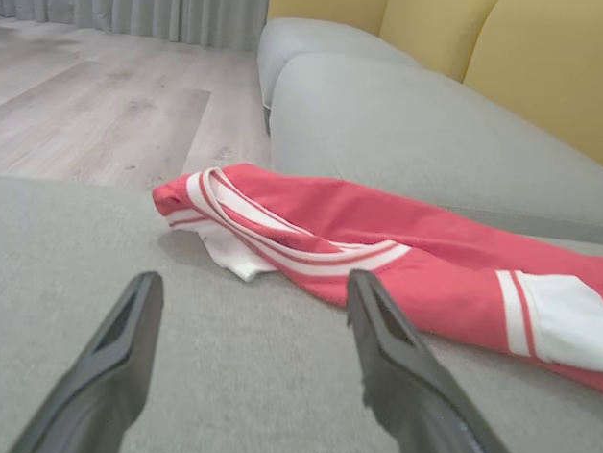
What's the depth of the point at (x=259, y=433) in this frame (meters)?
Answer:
0.211
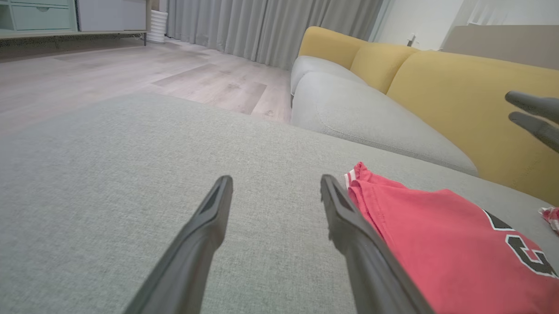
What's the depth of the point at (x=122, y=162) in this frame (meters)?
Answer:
0.234
